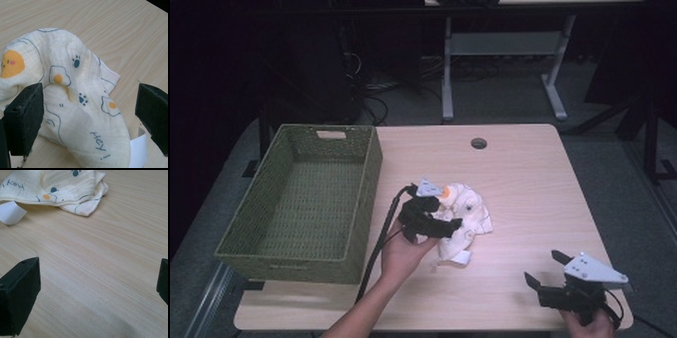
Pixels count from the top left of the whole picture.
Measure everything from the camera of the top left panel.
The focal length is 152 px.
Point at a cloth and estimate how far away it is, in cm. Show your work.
Position in the image: (68, 94)
Endpoints: (4, 49), (130, 136)
Apparent size = sqrt((130 - 4)**2 + (136 - 49)**2) = 153 px
True size ~ 16.7 cm
Depth = focal length * true size / apparent size = 152 * 16.7 / 153 = 16.6 cm
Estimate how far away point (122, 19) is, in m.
0.32
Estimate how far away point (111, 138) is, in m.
0.15
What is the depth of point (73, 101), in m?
0.16
